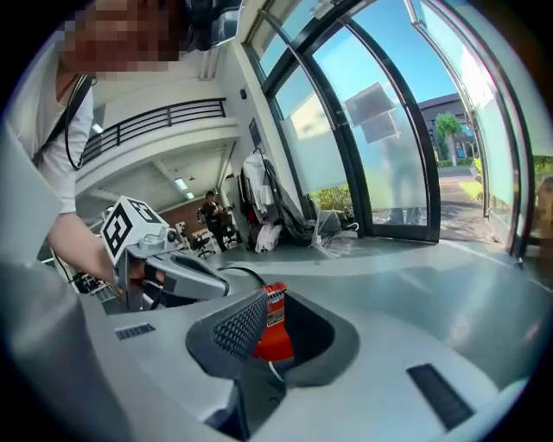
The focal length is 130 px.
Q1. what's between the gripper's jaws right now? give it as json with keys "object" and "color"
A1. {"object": "small item with a label", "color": "red"}

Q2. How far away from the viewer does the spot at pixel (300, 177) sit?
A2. 191.8 cm

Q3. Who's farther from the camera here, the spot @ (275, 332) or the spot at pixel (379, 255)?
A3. The spot at pixel (379, 255)

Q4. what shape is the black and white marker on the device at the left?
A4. it's a cube-like block with flat square faces.

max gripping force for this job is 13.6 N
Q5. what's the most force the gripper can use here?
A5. 13.6 N

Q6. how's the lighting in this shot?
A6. bright, with daylight coming in

